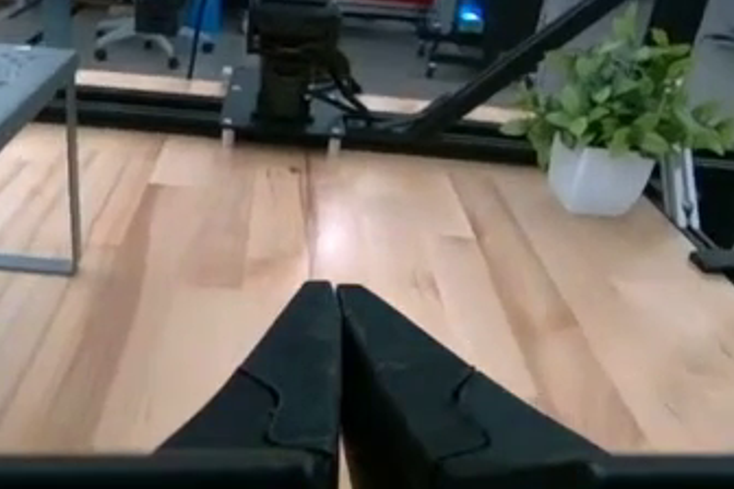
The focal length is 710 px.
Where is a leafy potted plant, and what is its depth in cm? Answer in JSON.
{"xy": [619, 118], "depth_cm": 57.0}
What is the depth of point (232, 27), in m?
4.419
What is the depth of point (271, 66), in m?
0.697
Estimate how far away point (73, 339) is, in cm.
42.0
